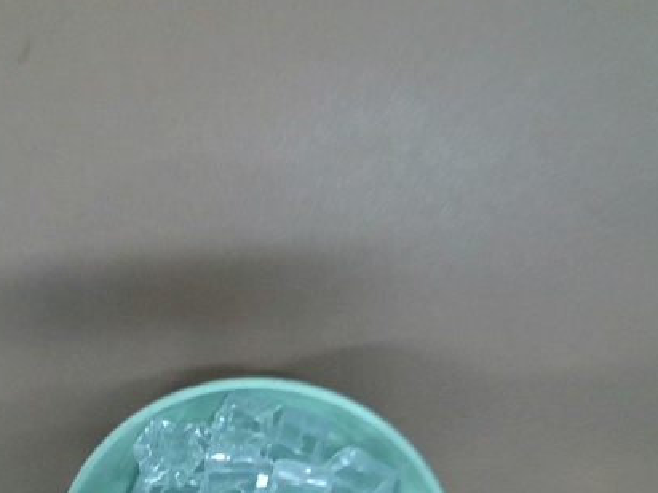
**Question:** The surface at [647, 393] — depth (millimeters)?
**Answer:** 253 mm

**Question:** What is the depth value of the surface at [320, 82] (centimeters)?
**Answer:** 24.3 cm

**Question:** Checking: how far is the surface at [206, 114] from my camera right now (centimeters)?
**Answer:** 24.0 cm

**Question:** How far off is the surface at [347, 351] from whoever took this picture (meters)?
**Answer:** 0.245 m

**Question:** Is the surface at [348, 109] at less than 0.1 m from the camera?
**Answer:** No

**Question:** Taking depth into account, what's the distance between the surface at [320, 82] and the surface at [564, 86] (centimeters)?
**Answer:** 9.4 cm

